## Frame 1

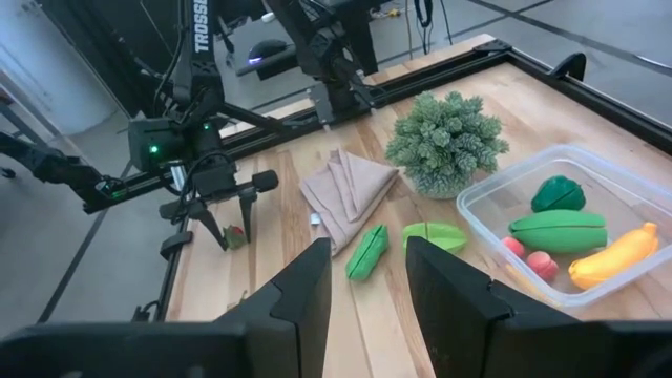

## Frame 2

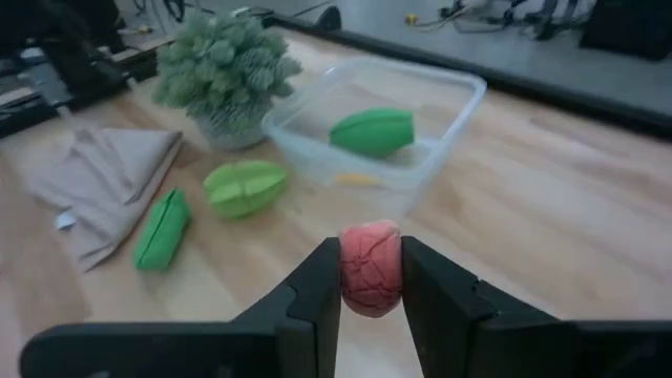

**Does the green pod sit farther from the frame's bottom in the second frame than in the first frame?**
yes

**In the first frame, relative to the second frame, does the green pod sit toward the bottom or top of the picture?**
bottom

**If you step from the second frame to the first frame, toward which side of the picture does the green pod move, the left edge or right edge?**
right edge

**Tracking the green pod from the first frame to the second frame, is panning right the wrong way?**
yes

